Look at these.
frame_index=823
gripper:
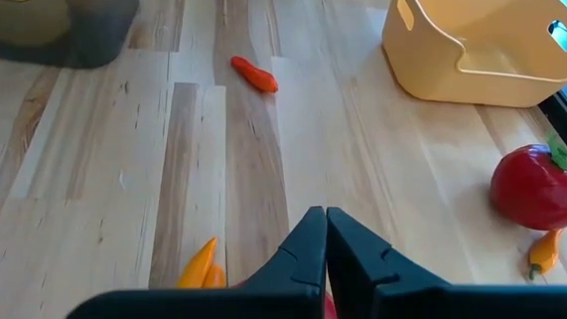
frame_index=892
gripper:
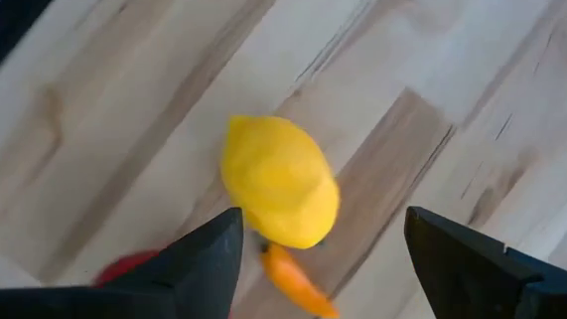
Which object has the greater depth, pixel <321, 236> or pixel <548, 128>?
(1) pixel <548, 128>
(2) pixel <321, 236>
1
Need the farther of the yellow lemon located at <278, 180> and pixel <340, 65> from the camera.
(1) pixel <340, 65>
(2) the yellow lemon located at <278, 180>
1
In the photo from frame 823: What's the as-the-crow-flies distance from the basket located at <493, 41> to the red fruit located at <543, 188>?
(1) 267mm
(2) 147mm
1
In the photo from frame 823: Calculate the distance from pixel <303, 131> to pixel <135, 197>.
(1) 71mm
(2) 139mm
2
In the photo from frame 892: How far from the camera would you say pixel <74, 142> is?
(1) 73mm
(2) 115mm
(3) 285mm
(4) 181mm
4
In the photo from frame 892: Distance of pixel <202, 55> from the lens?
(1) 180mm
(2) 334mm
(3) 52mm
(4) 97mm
1
